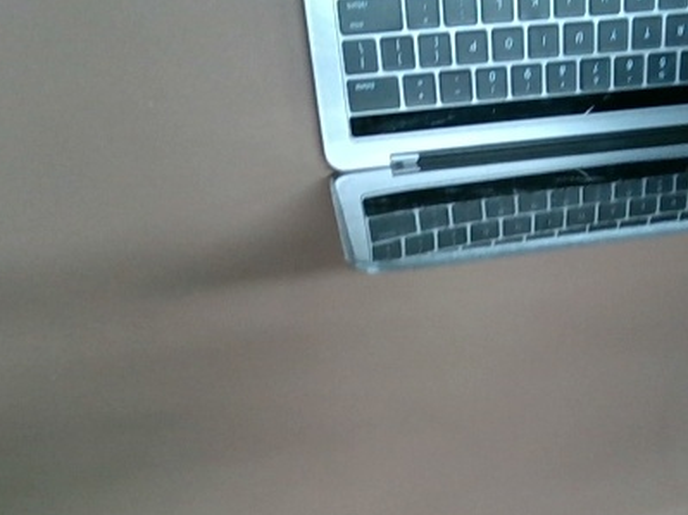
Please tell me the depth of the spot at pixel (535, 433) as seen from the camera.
40.8 centimeters
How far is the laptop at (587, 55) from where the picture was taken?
34.6 centimeters
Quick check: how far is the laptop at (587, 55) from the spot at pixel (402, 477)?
26.8 centimeters
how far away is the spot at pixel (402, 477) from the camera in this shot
41.1 centimeters
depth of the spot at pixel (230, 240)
36.5 centimeters
